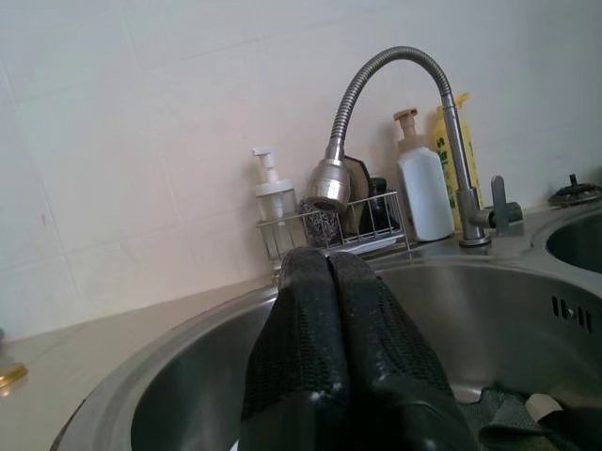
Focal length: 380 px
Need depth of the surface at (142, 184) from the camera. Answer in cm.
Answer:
54.3 cm
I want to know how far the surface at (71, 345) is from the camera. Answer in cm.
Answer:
45.4 cm
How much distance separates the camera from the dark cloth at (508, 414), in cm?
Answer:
35.8 cm
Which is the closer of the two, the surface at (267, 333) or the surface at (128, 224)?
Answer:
the surface at (267, 333)
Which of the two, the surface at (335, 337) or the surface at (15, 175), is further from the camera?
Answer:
the surface at (15, 175)
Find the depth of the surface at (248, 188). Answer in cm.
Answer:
55.3 cm
